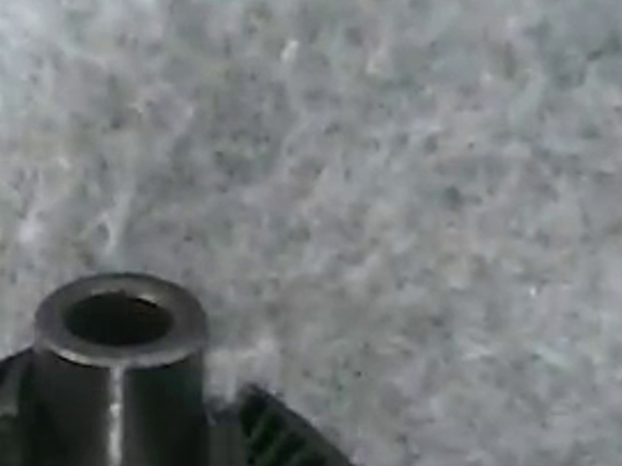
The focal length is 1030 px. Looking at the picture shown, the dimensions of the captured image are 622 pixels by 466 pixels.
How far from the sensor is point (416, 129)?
0.133 metres

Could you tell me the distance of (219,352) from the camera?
0.438 feet

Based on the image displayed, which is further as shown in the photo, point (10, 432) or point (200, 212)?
point (200, 212)

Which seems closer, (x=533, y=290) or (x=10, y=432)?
(x=10, y=432)

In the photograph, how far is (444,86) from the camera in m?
0.132

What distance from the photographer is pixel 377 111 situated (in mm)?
132

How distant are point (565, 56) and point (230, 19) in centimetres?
4.2

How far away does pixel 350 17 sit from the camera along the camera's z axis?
0.425ft

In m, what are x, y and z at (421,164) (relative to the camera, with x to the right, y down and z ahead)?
(0.014, -0.009, 0.133)

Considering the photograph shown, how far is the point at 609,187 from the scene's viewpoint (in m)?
0.137

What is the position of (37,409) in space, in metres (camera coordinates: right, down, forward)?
(-0.031, 0.020, 0.114)

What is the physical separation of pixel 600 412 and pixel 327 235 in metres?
0.043

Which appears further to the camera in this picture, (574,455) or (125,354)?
(574,455)

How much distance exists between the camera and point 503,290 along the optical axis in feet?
0.449

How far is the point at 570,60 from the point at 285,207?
0.130ft

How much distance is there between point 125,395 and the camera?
0.107m

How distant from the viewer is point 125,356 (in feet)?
0.353

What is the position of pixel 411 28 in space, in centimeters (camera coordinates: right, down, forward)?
(1.2, -2.5, 13.1)

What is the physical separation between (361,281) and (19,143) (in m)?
0.047

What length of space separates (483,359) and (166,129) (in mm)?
51
